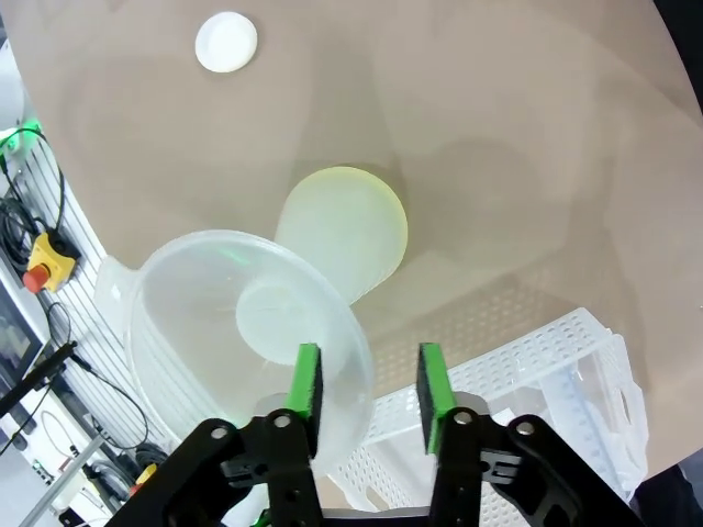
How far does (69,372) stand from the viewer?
69.7cm

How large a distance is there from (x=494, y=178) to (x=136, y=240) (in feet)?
1.148

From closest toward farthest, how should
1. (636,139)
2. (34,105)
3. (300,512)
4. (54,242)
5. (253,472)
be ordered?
1. (300,512)
2. (253,472)
3. (636,139)
4. (34,105)
5. (54,242)

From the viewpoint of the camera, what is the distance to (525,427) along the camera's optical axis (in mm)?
94

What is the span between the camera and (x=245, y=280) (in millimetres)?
162

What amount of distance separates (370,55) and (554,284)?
0.808ft

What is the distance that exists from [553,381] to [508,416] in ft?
0.296

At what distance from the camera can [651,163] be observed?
26.6cm

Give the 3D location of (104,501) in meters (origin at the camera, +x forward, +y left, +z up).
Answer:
(0.714, 0.608, -0.569)

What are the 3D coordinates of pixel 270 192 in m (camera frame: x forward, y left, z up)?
(0.332, 0.071, 0.065)

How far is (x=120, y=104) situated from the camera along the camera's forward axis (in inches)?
12.69

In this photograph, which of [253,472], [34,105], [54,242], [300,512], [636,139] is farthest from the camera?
[54,242]

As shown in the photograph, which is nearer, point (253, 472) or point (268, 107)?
point (253, 472)

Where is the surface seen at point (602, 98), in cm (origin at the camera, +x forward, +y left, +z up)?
(25.7, -20.1, 13.7)

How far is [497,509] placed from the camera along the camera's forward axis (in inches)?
15.21

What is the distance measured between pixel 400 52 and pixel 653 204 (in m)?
0.253

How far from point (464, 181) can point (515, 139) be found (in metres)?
0.054

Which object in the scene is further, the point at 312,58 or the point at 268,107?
the point at 268,107

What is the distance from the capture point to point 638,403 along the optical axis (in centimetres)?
26.7

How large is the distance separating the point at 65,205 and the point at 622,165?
30.07 inches

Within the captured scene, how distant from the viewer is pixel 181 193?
0.346 m

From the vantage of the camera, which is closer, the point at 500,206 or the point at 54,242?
the point at 500,206

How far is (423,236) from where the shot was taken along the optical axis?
32.5 centimetres
